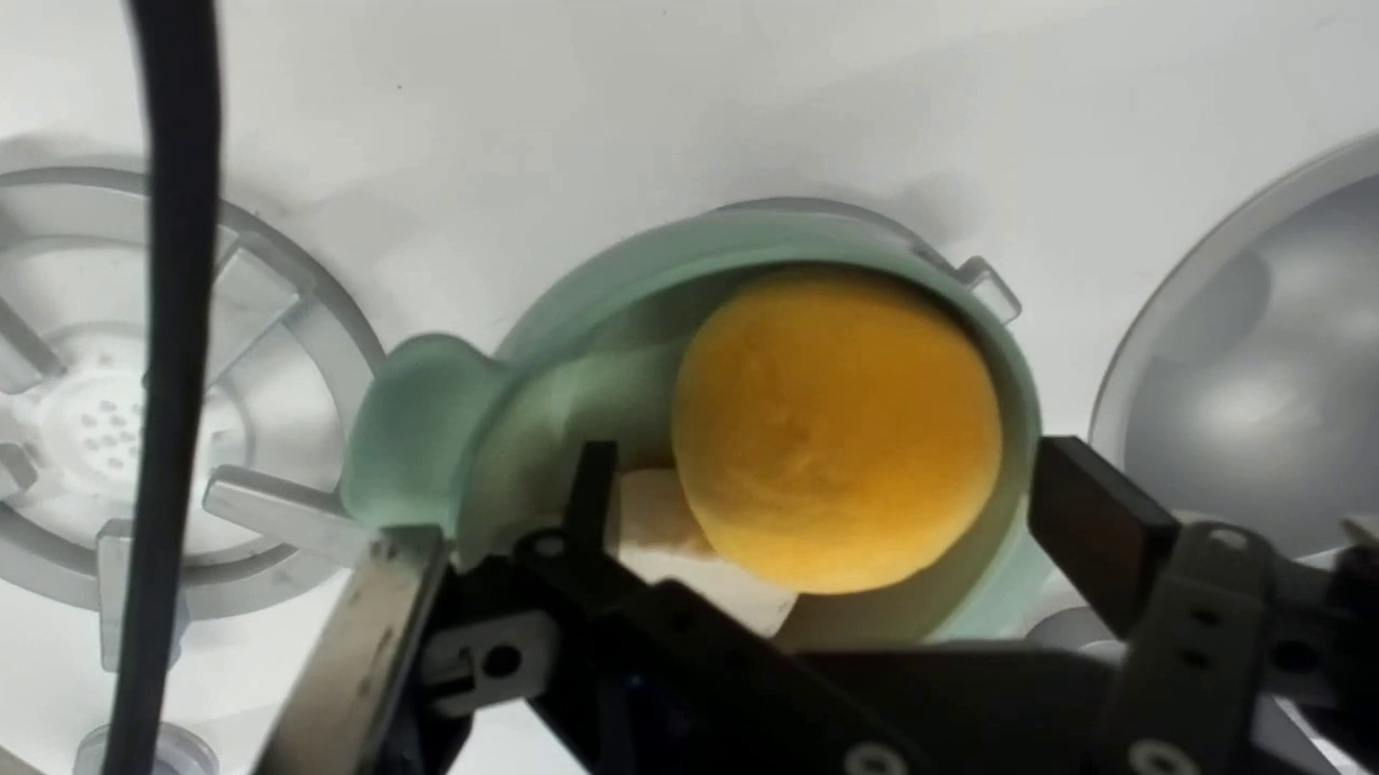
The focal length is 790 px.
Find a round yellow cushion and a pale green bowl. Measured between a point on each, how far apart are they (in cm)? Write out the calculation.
Round yellow cushion: pixel (835, 423), depth ~ 13.4 cm
Pale green bowl: pixel (590, 394), depth ~ 15.6 cm
Offset in the image plane ~ 4.5 cm
Depth offset = 15.6 - 13.4 = 2.2 cm
Distance = sqrt(offset in the image plane**2 + depth offset**2) = sqrt(4.5**2 + 2.2**2) = 5.0 cm
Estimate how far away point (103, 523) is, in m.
0.223
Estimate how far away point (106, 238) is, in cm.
18.3
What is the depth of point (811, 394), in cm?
13.5
